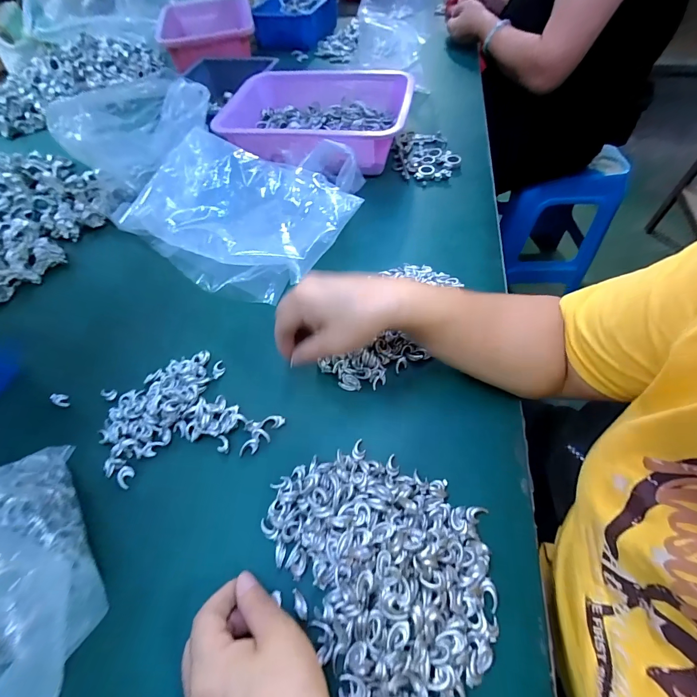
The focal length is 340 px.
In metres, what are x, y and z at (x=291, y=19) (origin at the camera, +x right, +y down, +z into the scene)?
(-0.142, -0.827, 0.853)

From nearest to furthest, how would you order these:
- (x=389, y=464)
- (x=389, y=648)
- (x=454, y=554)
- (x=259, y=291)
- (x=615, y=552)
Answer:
(x=615, y=552)
(x=389, y=648)
(x=454, y=554)
(x=389, y=464)
(x=259, y=291)

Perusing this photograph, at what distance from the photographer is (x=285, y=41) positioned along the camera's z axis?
0.906 meters

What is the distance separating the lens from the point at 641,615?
18.3 centimetres

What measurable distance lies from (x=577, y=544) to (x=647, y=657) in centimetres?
7.4

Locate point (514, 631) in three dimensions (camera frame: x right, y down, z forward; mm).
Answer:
(118, 201, 241)

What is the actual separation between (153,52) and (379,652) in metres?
1.302

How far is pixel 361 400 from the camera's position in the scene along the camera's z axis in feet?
1.140

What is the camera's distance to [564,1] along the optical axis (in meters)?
0.608

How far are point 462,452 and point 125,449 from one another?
0.322 m

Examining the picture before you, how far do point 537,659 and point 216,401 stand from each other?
330mm

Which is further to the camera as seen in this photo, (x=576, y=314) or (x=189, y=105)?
(x=189, y=105)

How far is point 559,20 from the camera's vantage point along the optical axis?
2.031 feet

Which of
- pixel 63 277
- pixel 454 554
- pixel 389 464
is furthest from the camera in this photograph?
pixel 63 277

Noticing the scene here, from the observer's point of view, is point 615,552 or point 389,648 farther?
point 389,648

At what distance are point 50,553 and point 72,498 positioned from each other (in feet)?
0.165

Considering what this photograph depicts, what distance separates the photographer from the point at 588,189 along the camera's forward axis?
3.121ft

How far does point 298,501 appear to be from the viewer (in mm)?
288

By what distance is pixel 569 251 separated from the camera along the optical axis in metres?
1.356

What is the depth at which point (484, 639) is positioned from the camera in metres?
0.237

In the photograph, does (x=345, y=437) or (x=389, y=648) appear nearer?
(x=389, y=648)

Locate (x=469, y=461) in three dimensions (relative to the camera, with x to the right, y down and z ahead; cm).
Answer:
(11.2, 10.5, 31.4)

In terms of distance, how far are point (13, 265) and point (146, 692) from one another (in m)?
0.537
